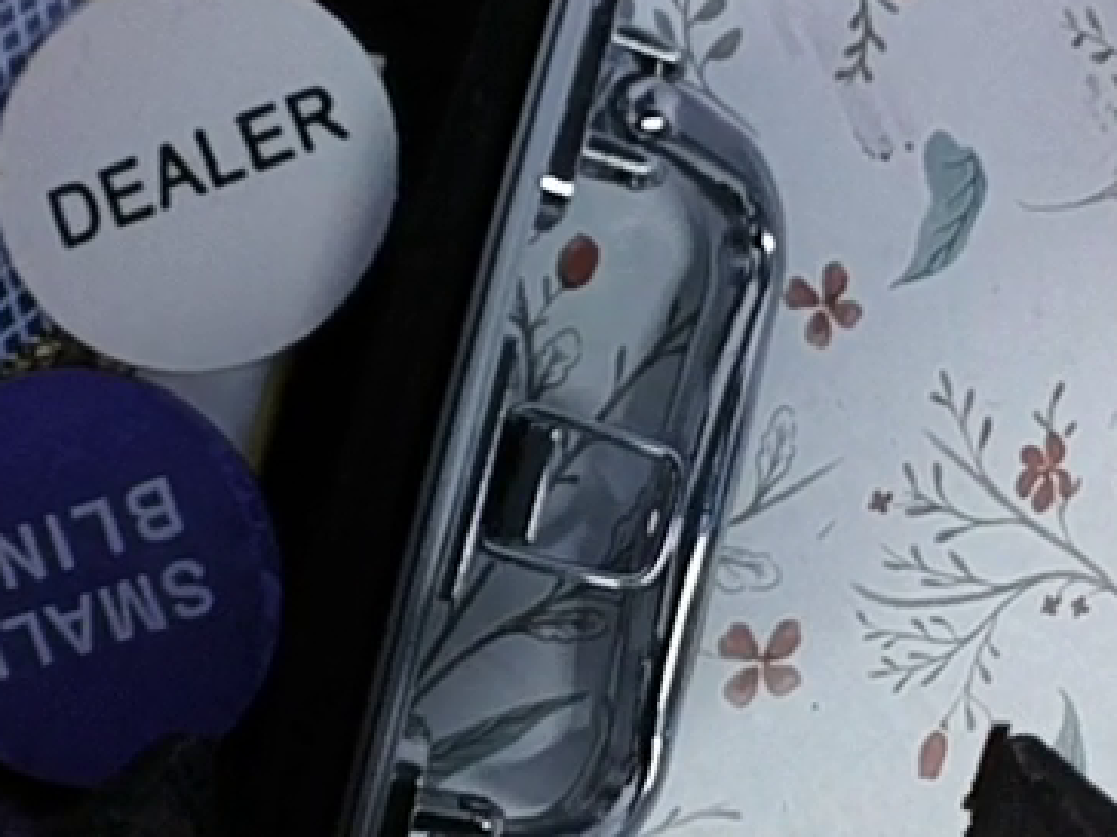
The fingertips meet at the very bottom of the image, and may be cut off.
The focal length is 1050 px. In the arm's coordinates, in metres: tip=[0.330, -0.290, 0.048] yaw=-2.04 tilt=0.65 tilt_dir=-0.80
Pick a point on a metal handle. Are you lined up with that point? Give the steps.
Metal handle: pixel (661, 130)
Where the gripper would land, going straight down: (519, 697)
Offset right in the picture ≈ 0.013 m
Offset up in the picture ≈ 0.074 m
Picture right, in the arm's axes = (cos(yaw), sin(yaw)) = (cos(-2.04), sin(-2.04)) = (-0.452, -0.892)
Picture up, in the arm's axes = (-sin(yaw), cos(yaw)) = (0.892, -0.452)
Move = offset right × picture right + offset up × picture up = 0.013 × (-0.452, -0.892) + 0.074 × (0.892, -0.452) = (0.060, -0.045) m
Target = tip + move = (0.330, -0.290) + (0.060, -0.045) = (0.390, -0.335) m
Length of the move = √(0.060² + (-0.045)²) = 0.075 m
Lined up (within 0.02 m)? 0.075 ≥ 0.02, so no
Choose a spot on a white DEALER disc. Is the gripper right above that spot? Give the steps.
White DEALER disc: pixel (197, 145)
Where the gripper would land, going straight down: (519, 697)
Offset right in the picture ≈ -0.042 m
Offset up in the picture ≈ 0.067 m
Picture right, in the arm's axes = (cos(yaw), sin(yaw)) = (cos(-2.04), sin(-2.04)) = (-0.452, -0.892)
Picture up, in the arm's axes = (-sin(yaw), cos(yaw)) = (0.892, -0.452)
Move = offset right × picture right + offset up × picture up = -0.042 × (-0.452, -0.892) + 0.067 × (0.892, -0.452) = (0.079, 0.007) m
Target = tip + move = (0.330, -0.290) + (0.079, 0.007) = (0.409, -0.283) m
Length of the move = √(0.079² + 0.007²) = 0.079 m
Lined up (within 0.02 m)? 0.079 ≥ 0.02, so no
